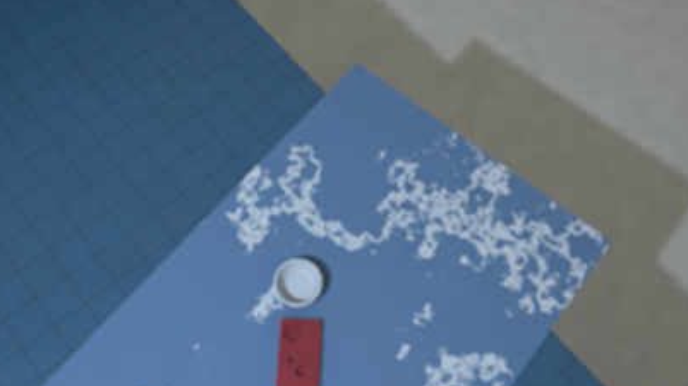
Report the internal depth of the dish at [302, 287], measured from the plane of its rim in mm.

Roughly 24 millimetres

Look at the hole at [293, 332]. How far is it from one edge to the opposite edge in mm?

Roughly 24 millimetres

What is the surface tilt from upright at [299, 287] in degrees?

Roughly 90°

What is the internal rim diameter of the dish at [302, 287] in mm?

Roughly 56 millimetres

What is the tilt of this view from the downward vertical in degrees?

Roughly 23°

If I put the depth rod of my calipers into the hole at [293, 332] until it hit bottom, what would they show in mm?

Roughly 5 millimetres

